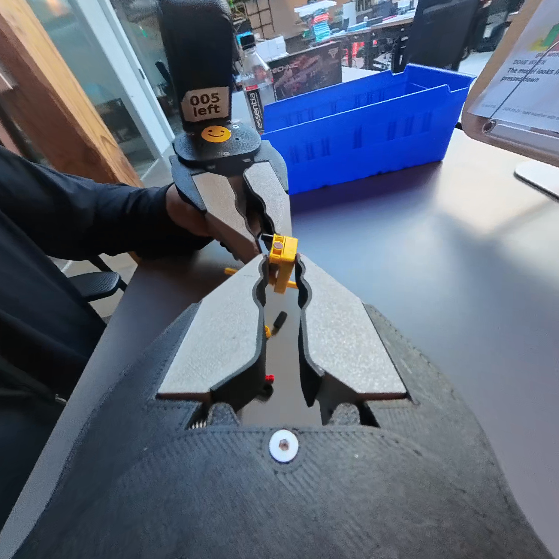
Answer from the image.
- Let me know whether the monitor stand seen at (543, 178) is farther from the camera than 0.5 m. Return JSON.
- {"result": false}
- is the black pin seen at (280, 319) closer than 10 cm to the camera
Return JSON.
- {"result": false}
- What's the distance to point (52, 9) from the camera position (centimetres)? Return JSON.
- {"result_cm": 289.5}
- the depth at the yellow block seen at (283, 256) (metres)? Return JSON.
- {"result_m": 0.149}
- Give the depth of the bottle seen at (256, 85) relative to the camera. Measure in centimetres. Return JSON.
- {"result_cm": 52.0}
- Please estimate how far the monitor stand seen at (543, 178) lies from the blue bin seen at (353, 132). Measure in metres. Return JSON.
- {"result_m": 0.235}
